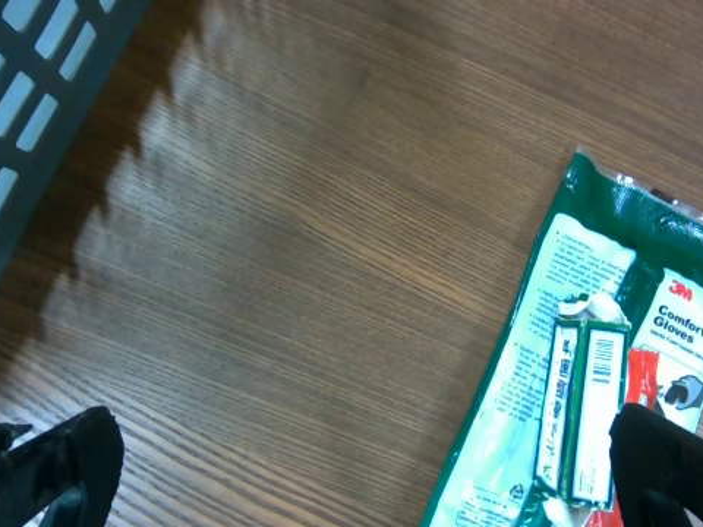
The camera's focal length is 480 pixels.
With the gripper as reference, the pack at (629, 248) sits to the right.
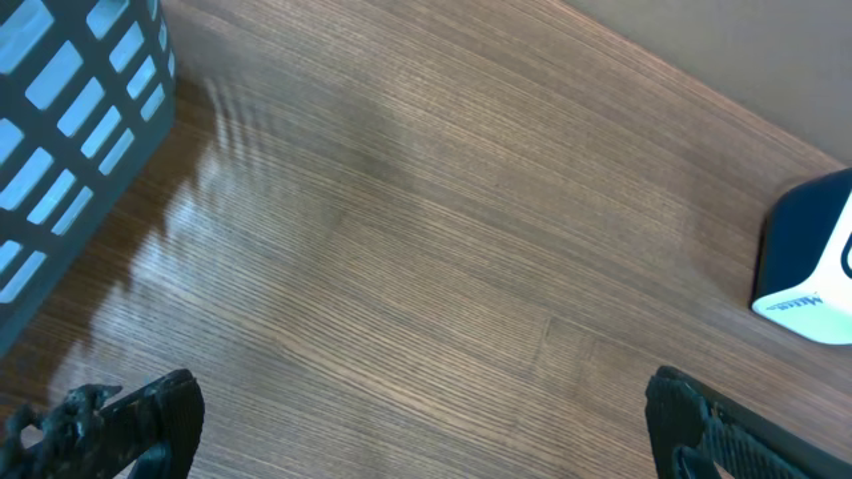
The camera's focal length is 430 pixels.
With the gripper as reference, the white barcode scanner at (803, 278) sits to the right.
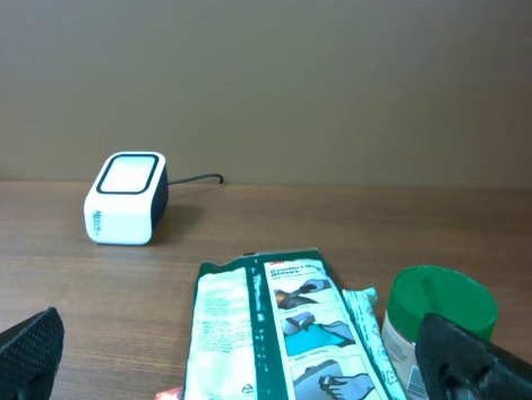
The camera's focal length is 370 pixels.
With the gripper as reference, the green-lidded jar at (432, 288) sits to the right.
